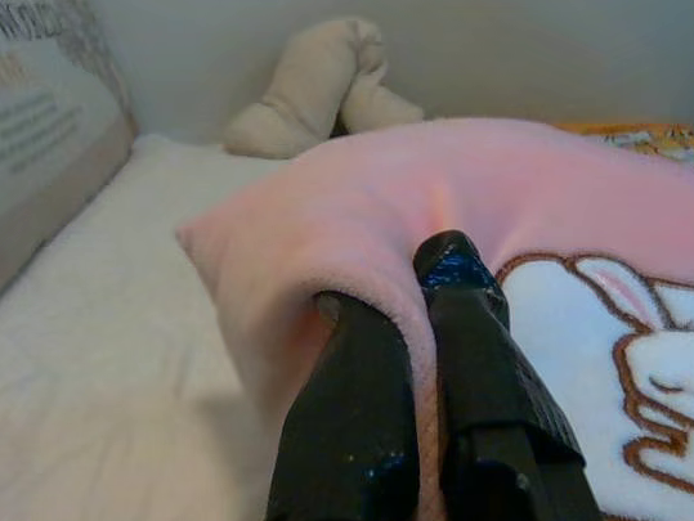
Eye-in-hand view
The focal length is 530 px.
farther from camera: the surface at (433, 183) or the surface at (637, 494)? -> The surface at (433, 183).
Can you tell how far the surface at (18, 373) is from the camera? -> 494 mm.
Looking at this photo, is the surface at (46, 423) or the surface at (659, 435) farther from where the picture was taken? -> The surface at (46, 423).
How far off is the surface at (626, 362) from the surface at (637, 494)? -> 34 mm.
Is the surface at (53, 75) nearer the camera than the surface at (626, 362), or is it the reverse? -> The surface at (626, 362).
